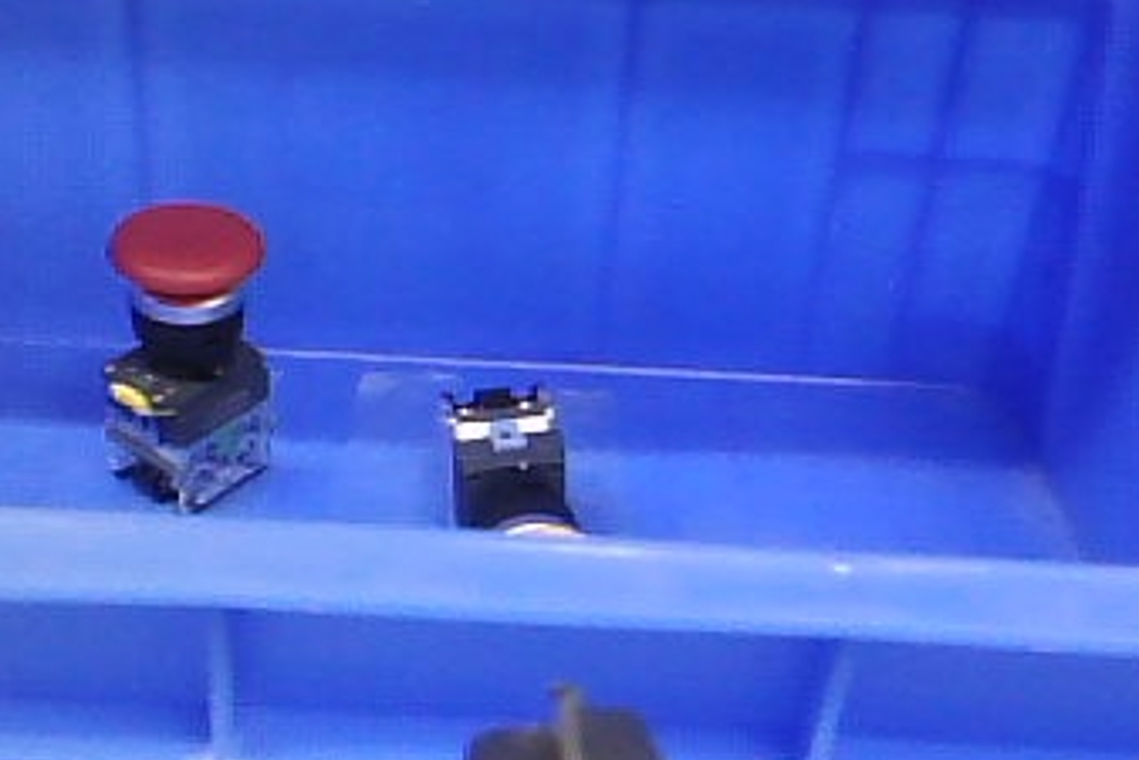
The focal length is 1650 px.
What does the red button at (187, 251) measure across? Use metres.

~0.036 m

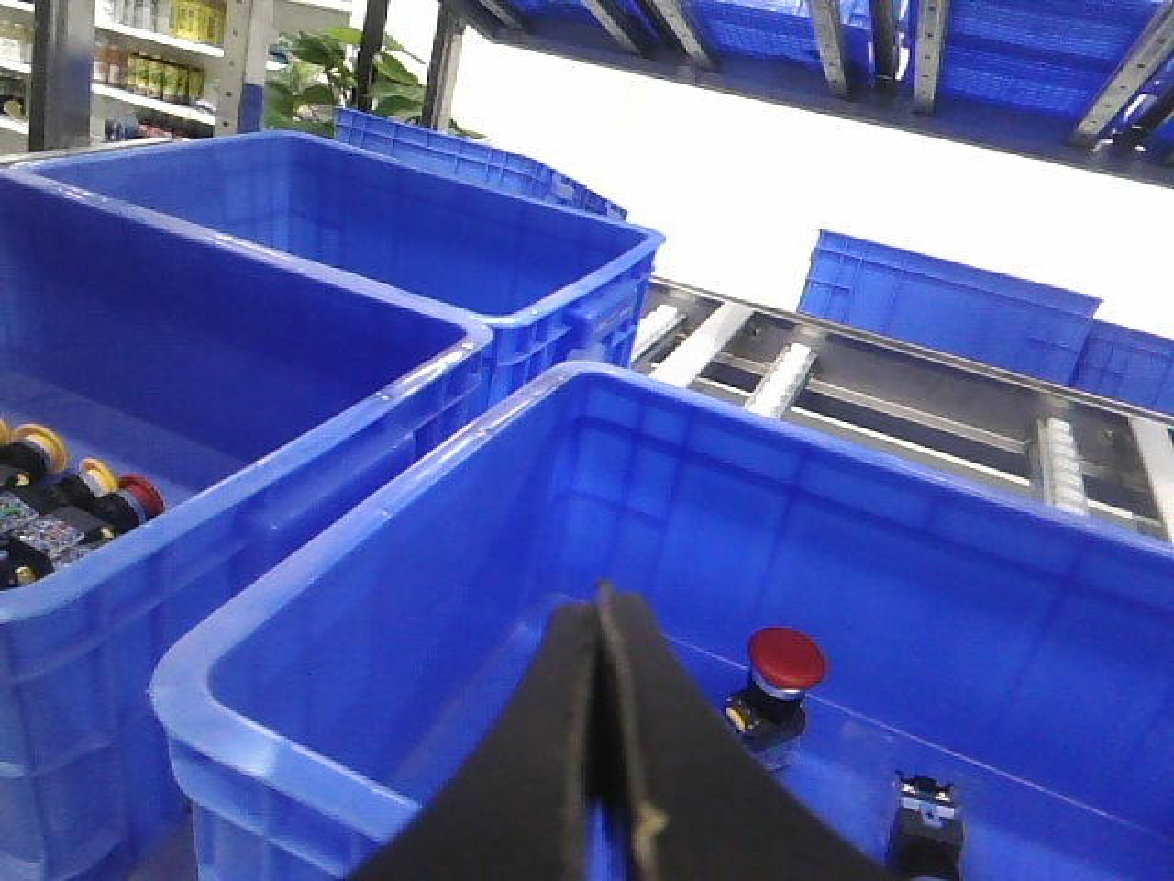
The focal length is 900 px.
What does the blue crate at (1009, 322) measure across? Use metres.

~0.102 m

